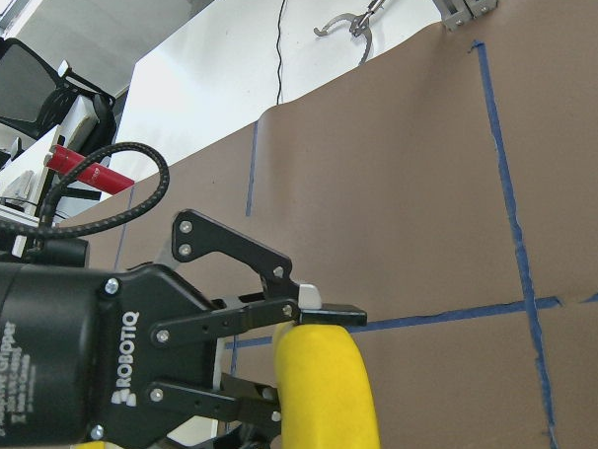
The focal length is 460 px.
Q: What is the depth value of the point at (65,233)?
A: Close to 220 mm.
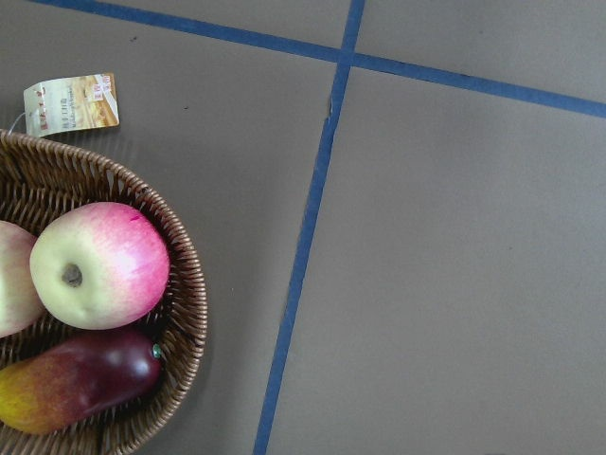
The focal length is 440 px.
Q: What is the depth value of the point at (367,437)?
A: Close to 340 mm.
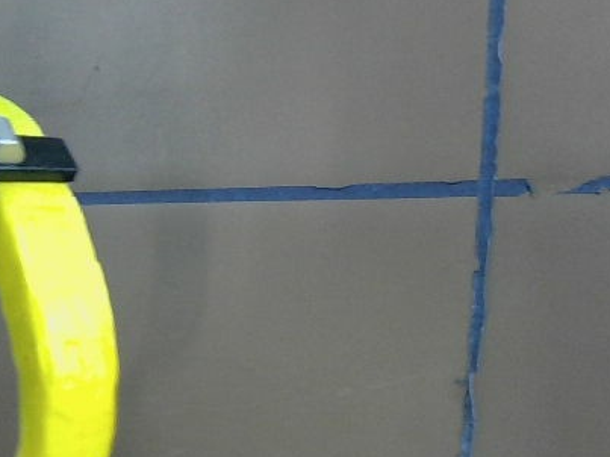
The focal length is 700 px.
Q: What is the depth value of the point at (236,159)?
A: Close to 484 mm.
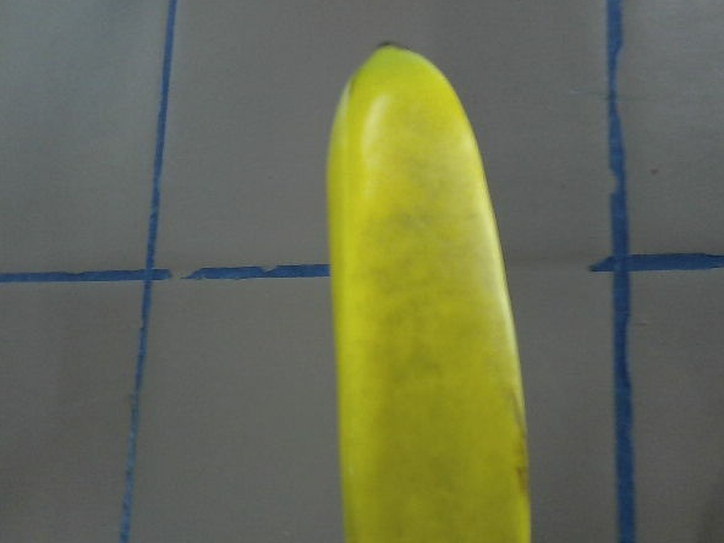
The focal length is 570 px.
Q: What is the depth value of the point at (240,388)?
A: Close to 461 mm.
